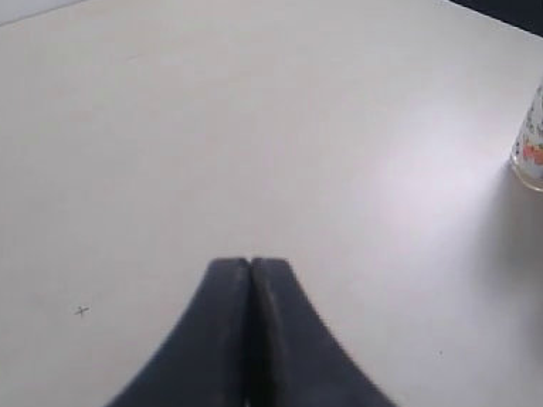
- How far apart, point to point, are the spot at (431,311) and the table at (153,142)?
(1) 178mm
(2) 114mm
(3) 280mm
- (3)
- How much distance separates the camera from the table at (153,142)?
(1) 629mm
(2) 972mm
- (1)
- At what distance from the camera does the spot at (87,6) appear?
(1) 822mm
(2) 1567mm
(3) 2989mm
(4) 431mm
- (1)
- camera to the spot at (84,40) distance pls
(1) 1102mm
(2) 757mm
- (2)
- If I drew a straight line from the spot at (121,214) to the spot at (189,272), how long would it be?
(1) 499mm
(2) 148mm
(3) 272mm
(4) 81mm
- (4)
